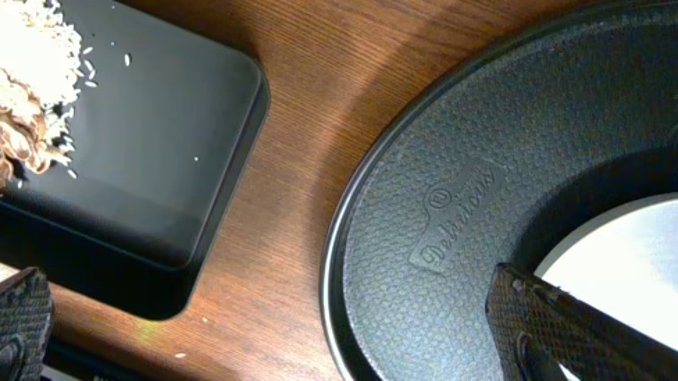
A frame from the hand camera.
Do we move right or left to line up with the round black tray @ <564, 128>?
right
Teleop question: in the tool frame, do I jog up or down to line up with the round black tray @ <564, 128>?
down
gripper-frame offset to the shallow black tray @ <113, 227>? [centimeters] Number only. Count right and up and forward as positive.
[-11.2, -12.6, 18.3]
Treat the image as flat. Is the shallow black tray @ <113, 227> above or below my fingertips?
Above.
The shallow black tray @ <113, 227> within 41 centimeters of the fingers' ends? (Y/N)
Y.
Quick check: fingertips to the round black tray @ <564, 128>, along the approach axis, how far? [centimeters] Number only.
16.3
